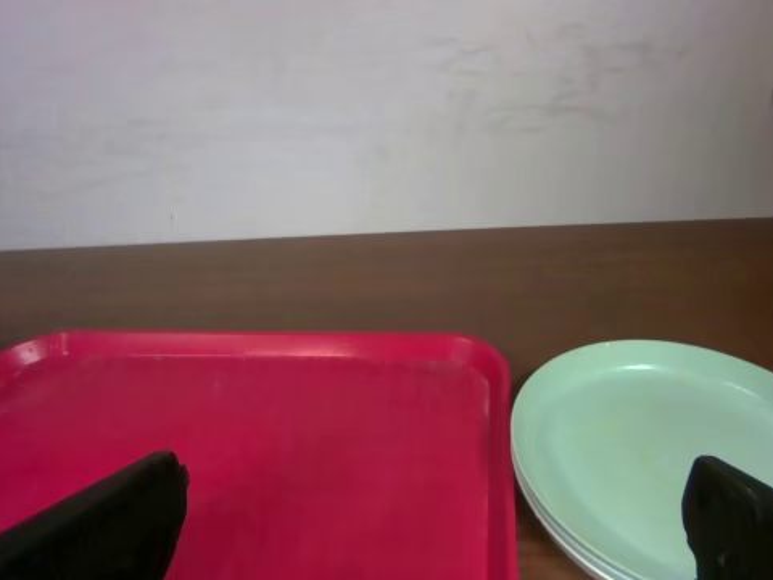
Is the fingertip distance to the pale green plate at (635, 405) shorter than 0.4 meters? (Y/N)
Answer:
Y.
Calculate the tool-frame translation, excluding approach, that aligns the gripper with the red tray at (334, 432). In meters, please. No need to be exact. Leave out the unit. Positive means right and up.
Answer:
(-0.07, -0.16)
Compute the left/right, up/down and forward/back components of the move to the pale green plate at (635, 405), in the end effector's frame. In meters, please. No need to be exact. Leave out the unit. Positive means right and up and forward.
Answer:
(0.13, -0.14, 0.21)
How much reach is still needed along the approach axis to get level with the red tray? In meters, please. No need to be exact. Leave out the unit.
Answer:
0.20
